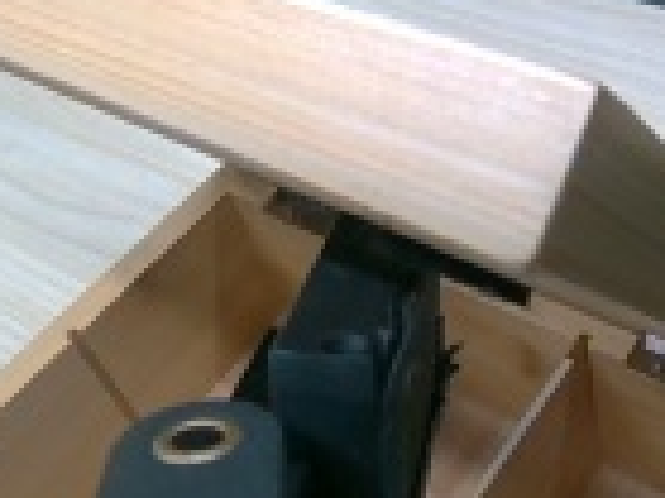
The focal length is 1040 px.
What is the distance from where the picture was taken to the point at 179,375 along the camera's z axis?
1.219 feet

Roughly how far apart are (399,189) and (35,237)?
1.429ft

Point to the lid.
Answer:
[107, 31]

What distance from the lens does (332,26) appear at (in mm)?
77

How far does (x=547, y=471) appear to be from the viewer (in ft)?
0.972

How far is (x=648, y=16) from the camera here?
48.3 centimetres

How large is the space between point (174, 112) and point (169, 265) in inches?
10.49

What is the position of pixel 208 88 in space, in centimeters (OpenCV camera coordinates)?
(-0.9, -1.2, 8.2)

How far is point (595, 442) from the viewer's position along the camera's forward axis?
1.043 ft

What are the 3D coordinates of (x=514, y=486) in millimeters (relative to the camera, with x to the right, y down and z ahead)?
(50, 64, 281)

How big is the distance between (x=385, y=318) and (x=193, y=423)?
15 mm

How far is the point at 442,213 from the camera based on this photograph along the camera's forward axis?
0.068 meters

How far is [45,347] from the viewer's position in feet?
1.077

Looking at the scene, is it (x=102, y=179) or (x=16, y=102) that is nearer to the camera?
(x=102, y=179)

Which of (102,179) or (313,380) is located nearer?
(313,380)

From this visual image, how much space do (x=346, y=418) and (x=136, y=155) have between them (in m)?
0.447

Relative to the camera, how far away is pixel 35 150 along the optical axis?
0.528 m
